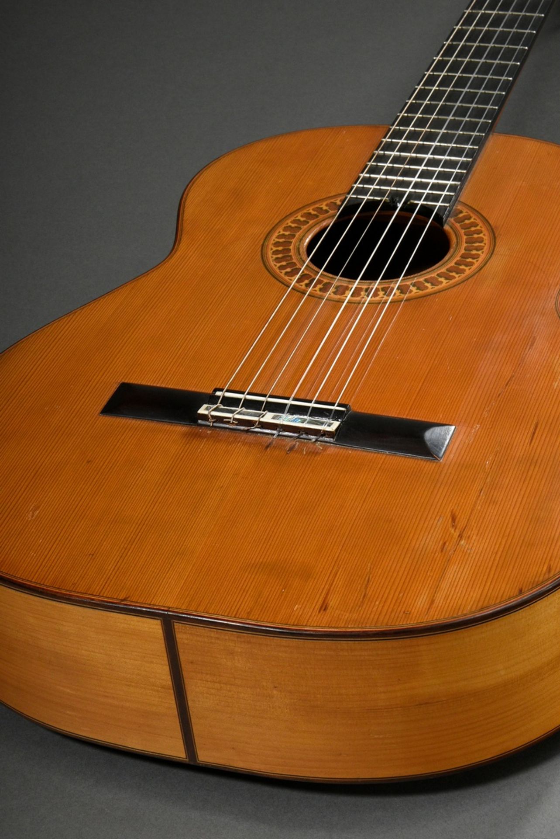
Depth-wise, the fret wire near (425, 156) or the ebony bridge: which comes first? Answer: The ebony bridge.
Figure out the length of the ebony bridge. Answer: 18.1 centimetres.
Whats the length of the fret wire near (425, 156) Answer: 6.1 centimetres.
